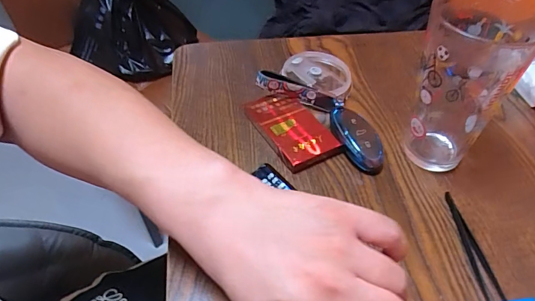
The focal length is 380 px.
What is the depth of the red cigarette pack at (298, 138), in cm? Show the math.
Opposite edges: (266, 96), (318, 163)
Real size: about 8.7 cm
Size in the image = sqrt((318 - 266)^2 + (163 - 96)^2) = 85 px
Depth = focal length * real size / size in the image = 380 * 8.7 / 85 = 38.9 cm
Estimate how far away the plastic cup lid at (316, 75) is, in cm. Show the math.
Opposite edges: (284, 62), (349, 91)
Real size: about 8.4 cm
Size in the image = sqrt((349 - 284)^2 + (91 - 62)^2) = 71 px
Depth = focal length * real size / size in the image = 380 * 8.4 / 71 = 45.0 cm
